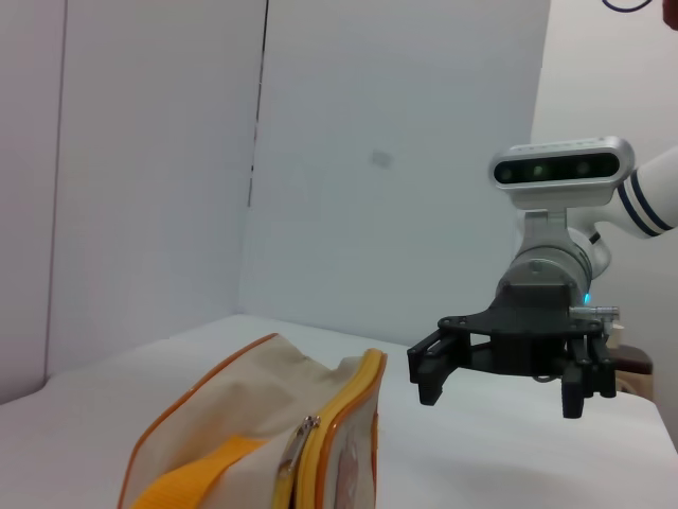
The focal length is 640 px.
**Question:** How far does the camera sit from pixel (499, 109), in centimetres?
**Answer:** Looks like 80.9 cm.

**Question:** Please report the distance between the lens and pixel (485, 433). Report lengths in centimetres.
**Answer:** I'd estimate 59.5 cm.

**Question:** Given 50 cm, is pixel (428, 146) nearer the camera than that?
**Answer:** no

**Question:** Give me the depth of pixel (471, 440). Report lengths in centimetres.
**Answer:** Estimated at 57.5 cm.

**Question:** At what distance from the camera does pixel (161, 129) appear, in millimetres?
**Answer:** 714 mm, roughly.

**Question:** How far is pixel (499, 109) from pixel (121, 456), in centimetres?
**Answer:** It comes to 59.2 cm.

